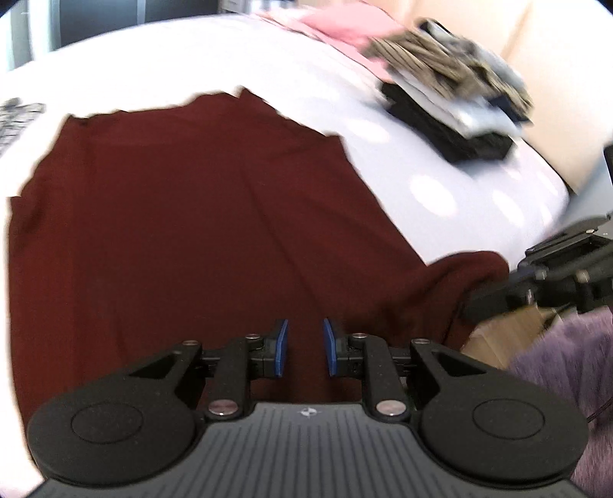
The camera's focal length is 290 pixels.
camera-to-spot at (x=246, y=153) distance - 30.2 cm.
the bed at (x=459, y=184) distance from the spot at (x=352, y=59) - 62.0 cm.
the spot at (x=251, y=277) distance from lens - 21.8 cm.
the spot at (x=514, y=208) depth beyond the dark red garment at (x=184, y=215) - 16.3 cm.
the bed at (x=459, y=184) depth value - 38.9 cm.
the spot at (x=393, y=41) z-depth - 37.5 cm.
